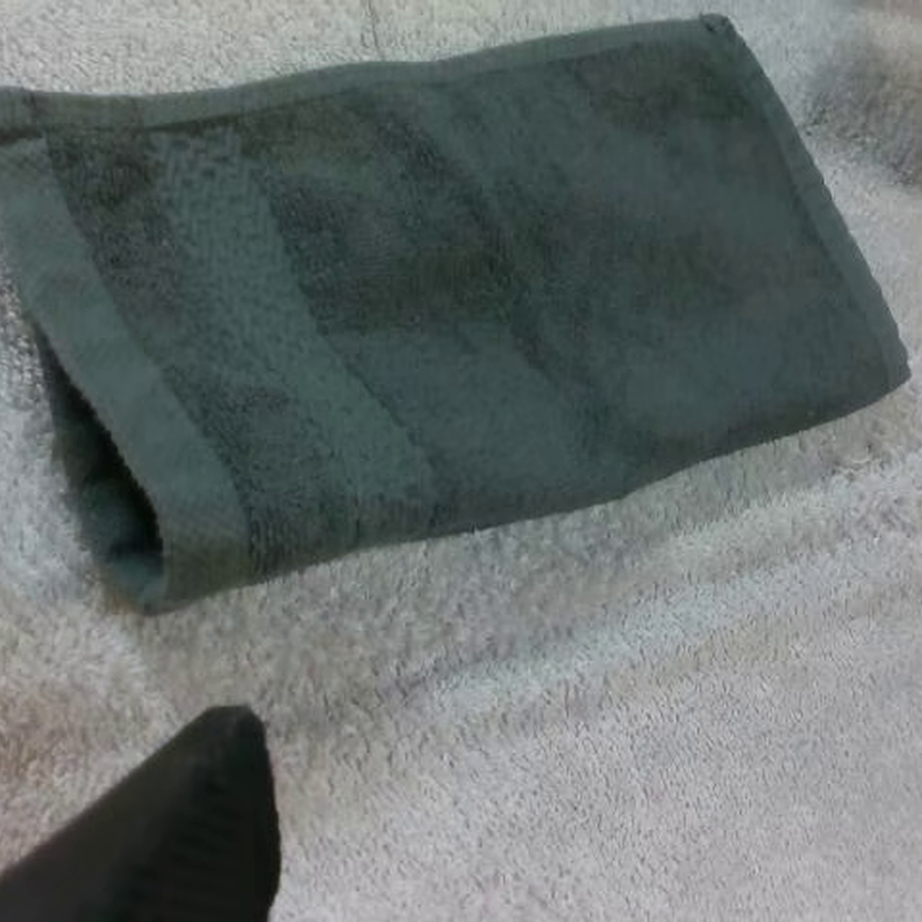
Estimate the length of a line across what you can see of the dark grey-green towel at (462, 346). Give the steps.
Actual size ≈ 14.3 cm
Opposite edges: (393, 65), (505, 522)
Size in pixels = √((505 - 393)² + (522 - 65)²) = 471 px
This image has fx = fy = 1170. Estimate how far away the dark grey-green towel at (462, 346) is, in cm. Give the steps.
Depth = focal length × actual size / size in pixels = 1170 × 14.3 / 471 = 35.5 cm
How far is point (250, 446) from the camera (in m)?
0.30
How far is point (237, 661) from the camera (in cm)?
29.2
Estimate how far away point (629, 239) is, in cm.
39.1
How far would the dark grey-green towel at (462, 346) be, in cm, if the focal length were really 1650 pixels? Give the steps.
Depth = focal length × actual size / size in pixels = 1650 × 14.3 / 471 = 50.1 cm
